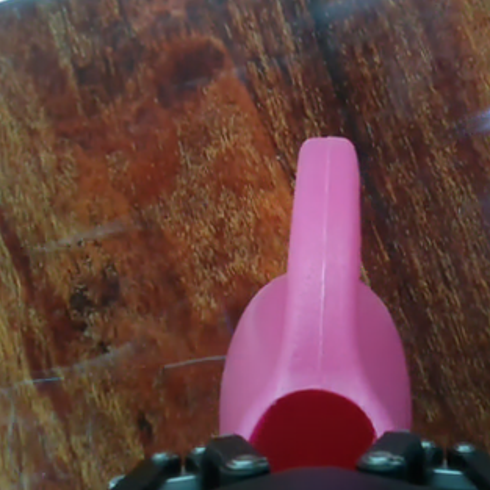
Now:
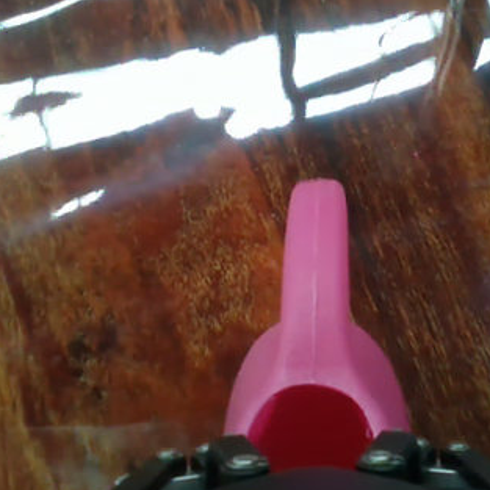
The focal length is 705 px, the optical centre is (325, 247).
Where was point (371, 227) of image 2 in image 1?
[384, 170]
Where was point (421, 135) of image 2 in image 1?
[439, 64]
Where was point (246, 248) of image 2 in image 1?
[250, 193]
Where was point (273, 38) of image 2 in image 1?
out of view
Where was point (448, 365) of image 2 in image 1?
[462, 316]
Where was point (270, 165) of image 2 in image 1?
[273, 100]
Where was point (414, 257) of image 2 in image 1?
[428, 202]
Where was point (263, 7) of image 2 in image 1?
out of view
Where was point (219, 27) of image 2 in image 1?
out of view
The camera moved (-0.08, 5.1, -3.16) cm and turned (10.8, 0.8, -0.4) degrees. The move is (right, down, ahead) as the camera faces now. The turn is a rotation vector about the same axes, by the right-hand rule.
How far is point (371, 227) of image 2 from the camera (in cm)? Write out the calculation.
Match in image 1: (384, 170)
Lens distortion: small
Without the rotation = (384, 170) rotated by (-10.8, -0.8, 0.4) degrees = (374, 304)
Shift in y = 304 - 227 = 77 px
Pixels from centre = 304 - 247 = 57 px
Depth = (focal length × move down - pixels from centre × move ahead) / shift = (705 × 5.1 - 57 × (-3.16)) / 77 = (3595.5 - (-180.12)) / 77 = 3775.62 / 77 = 49.0 cm
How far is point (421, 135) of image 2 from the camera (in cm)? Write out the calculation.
Match in image 1: (439, 64)
Lens distortion: small
Without the rotation = (439, 64) rotated by (-10.8, -0.8, 0.4) degrees = (426, 202)
Shift in y = 202 - 135 = 67 px
Pixels from centre = 202 - 247 = -45 px
Depth = (focal length × move down - pixels from centre × move ahead) / shift = (705 × 5.1 - (-45) × (-3.16)) / 67 = (3595.5 - 142.2) / 67 = 3453.3 / 67 = 51.5 cm
